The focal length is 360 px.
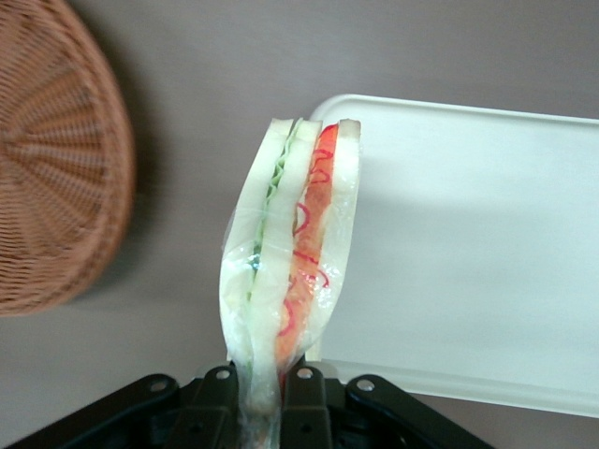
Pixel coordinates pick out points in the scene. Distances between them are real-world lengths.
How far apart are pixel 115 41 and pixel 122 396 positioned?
29.6 centimetres

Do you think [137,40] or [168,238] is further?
[168,238]

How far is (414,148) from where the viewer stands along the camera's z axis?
300mm

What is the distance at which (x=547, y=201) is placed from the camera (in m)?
0.302

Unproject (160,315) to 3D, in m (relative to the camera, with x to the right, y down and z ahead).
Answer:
(-0.142, 0.087, 0.363)

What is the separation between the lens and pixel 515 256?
0.317m

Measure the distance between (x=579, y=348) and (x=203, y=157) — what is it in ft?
1.262

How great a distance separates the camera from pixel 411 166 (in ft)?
0.998

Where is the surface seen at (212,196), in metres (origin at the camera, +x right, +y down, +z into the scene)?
(-0.080, -0.029, 0.325)

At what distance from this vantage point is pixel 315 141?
171 millimetres

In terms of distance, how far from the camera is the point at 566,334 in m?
0.332

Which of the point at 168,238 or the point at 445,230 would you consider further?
the point at 168,238

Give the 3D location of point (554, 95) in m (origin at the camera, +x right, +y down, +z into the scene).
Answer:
(0.197, -0.104, 0.281)

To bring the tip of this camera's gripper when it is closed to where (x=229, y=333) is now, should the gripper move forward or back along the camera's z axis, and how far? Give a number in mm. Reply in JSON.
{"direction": "back", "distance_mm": 33}

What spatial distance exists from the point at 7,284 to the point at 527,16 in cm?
48.5

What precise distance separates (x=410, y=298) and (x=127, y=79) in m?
0.314

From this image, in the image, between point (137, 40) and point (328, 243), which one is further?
point (137, 40)

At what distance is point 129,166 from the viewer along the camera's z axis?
266mm

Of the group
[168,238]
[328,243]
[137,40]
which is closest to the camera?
[328,243]

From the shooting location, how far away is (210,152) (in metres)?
0.315

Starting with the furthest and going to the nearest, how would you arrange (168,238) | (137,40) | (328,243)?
(168,238)
(137,40)
(328,243)

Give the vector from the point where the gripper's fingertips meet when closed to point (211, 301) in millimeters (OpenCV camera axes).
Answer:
(-76, 18, 191)

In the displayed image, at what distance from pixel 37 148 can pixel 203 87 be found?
0.154 metres

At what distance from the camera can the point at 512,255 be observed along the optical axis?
1.039 feet

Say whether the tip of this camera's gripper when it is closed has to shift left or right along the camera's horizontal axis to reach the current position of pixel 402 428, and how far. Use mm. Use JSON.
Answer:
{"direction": "right", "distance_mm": 38}

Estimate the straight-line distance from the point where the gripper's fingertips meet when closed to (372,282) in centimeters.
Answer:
18.8

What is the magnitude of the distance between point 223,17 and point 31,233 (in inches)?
10.26
